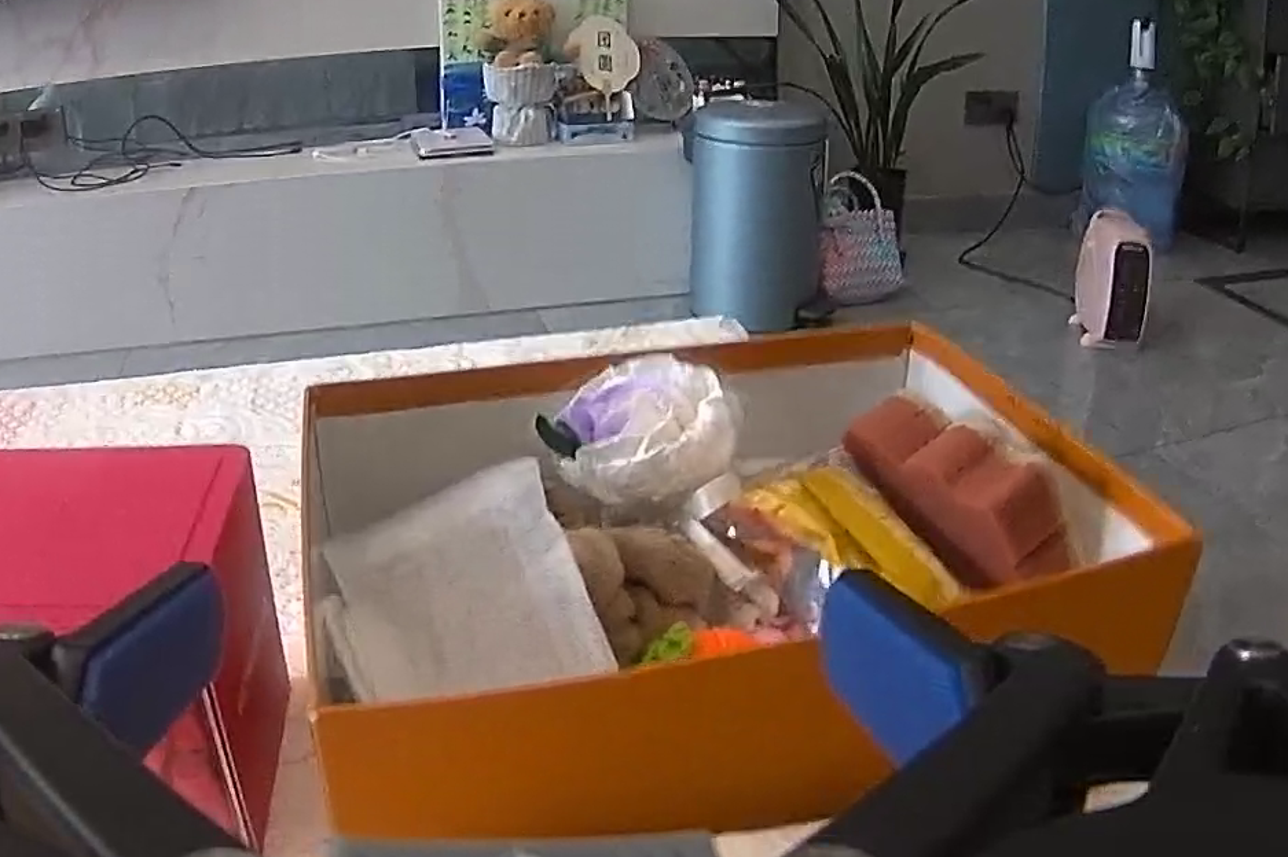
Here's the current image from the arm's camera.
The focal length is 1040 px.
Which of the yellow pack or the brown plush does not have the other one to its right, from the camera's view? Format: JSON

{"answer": "the yellow pack"}

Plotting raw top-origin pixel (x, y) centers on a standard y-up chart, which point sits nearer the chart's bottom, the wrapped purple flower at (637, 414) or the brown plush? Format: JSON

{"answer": "the wrapped purple flower"}

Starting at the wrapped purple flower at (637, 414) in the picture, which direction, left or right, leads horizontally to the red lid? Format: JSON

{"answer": "left"}

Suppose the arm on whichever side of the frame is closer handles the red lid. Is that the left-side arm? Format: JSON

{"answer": "yes"}

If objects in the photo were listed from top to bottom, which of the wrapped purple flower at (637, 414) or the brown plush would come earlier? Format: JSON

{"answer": "the wrapped purple flower"}

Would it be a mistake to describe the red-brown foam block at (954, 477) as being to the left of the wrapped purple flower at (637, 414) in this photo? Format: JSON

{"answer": "yes"}

